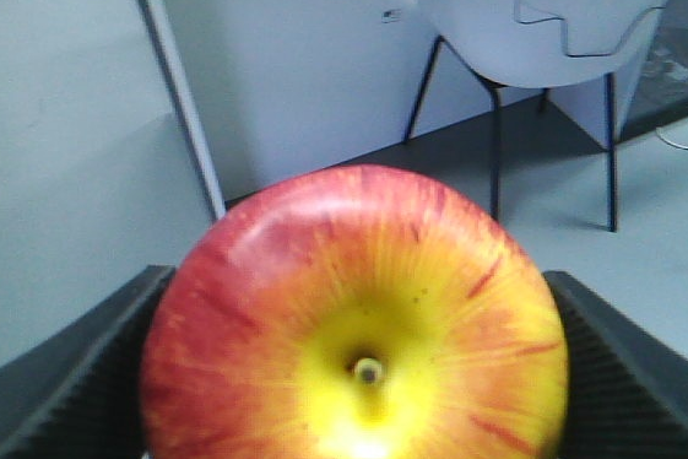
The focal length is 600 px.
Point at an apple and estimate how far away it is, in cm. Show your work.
Pixel: (355, 327)
Opposite edges: (153, 320), (559, 320)
Apparent size = 559 - 153 = 406 px
Physical size ≈ 6.7 cm
Depth = focal length · physical size / apparent size = 600 · 6.7 / 406 = 9.9 cm
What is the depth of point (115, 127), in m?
1.949
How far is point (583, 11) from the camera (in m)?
1.111
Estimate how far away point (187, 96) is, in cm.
108.7
